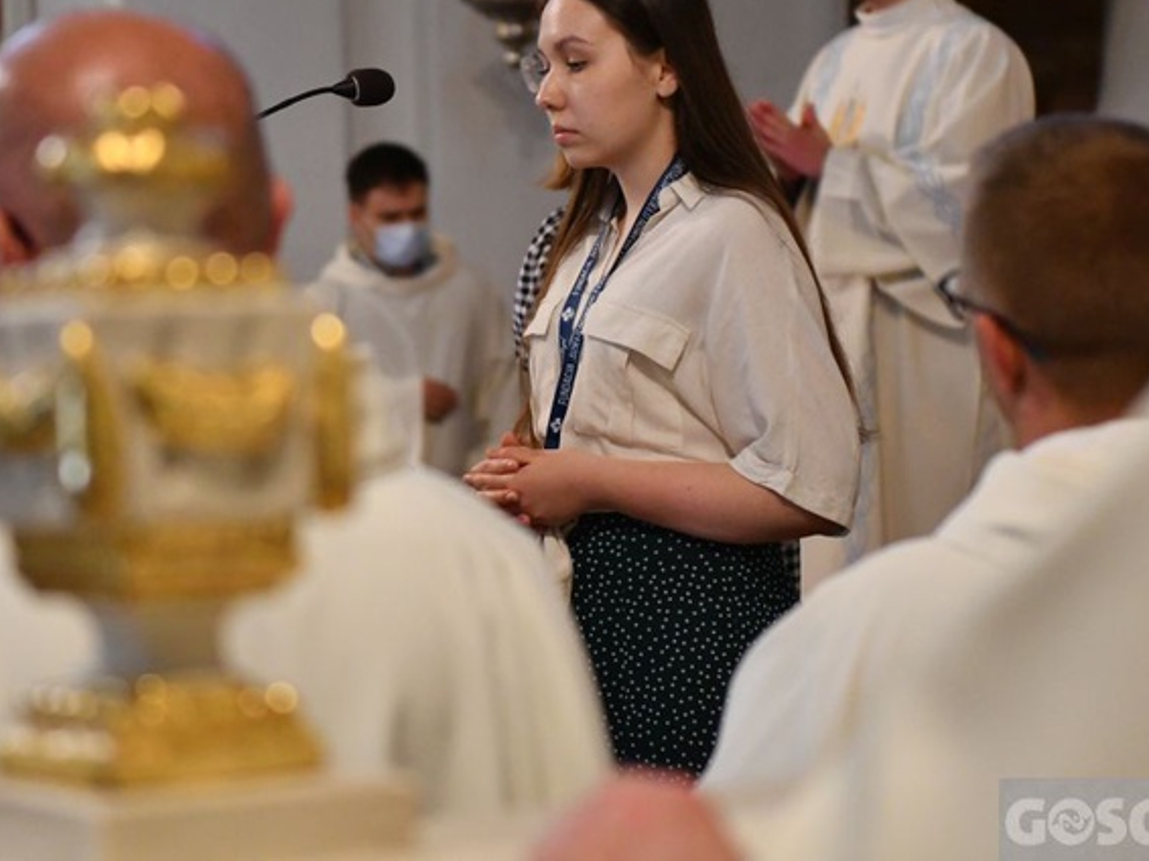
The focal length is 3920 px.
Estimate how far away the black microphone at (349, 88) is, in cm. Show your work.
Edge pixels: (259, 113), (392, 98)
Physical size across the line of sight ~ 18.6 cm
Size in the image = sqrt((392 - 259)**2 + (113 - 98)**2) = 134 px
Distance = focal length * physical size / size in the image = 3920 * 18.6 / 134 = 544.1 cm
